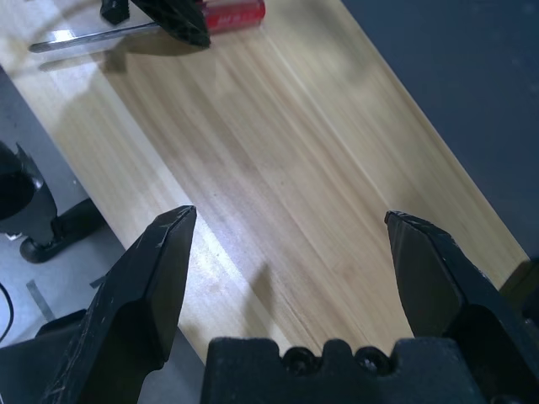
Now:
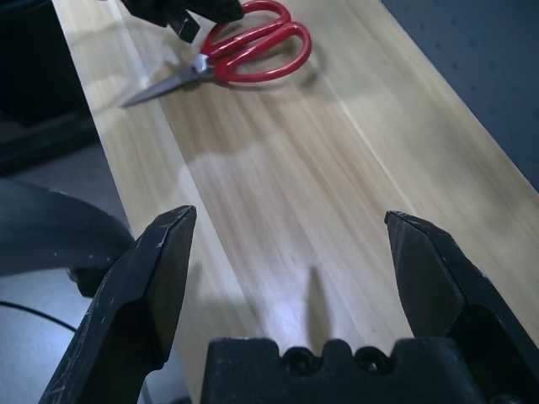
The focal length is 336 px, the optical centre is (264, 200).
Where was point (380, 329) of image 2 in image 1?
[266, 158]
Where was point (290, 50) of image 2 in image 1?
out of view
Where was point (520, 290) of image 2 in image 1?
[364, 123]
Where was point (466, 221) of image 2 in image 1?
[325, 76]
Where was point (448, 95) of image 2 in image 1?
out of view
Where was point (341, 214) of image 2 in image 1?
[226, 72]
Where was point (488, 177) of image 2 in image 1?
[341, 43]
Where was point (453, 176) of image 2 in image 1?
[315, 42]
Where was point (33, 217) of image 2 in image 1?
out of view
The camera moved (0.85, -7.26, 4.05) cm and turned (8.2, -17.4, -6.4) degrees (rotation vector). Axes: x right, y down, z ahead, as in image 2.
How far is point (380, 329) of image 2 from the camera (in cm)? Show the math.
Same point in image 1: (266, 158)
Lens distortion: small
With the camera's turn undone = (266, 158) rotated by (-8.2, 17.4, 6.4) degrees = (373, 212)
Shift in y = 212 - 329 = -117 px
Pixels from centre = 212 - 200 = 12 px
Depth = (focal length * move down - pixels from centre * move ahead) / shift = (336 * (-7.26) - 12 * 4.05) / (-117) = (-2439.36 - 48.6) / (-117) = -2487.96 / (-117) = 21.3 cm
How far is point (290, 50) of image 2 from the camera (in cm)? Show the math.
Same point in image 1: out of view, so can't triangulate
Depth by eye ≈ 30.4 cm
